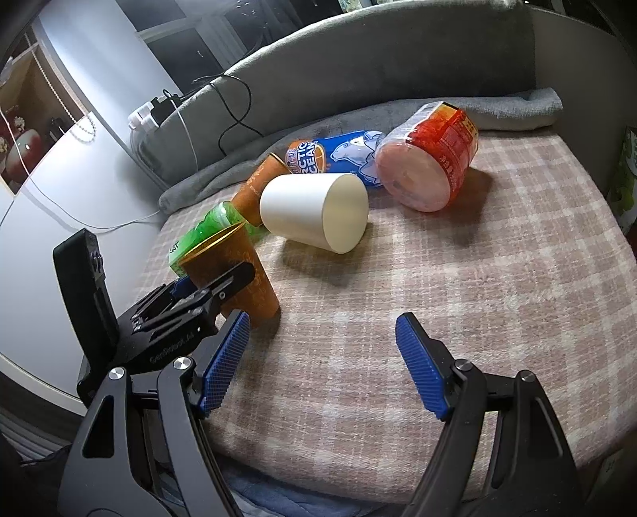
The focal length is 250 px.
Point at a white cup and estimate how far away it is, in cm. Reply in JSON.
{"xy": [321, 210], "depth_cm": 19.2}
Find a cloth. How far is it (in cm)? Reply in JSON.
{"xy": [522, 275], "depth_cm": 14.6}
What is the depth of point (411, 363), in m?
0.093
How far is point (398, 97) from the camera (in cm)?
29.9
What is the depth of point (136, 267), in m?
0.499
